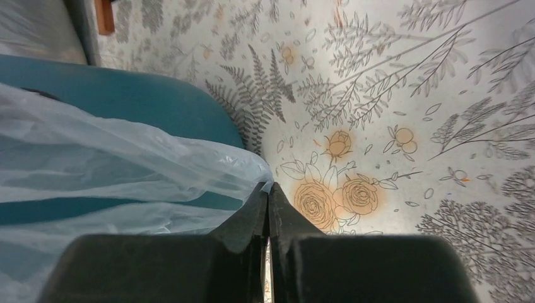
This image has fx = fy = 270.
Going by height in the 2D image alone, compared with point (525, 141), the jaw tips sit lower.
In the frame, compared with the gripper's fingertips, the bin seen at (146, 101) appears higher.
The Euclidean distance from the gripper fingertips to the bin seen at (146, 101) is 11.1cm.
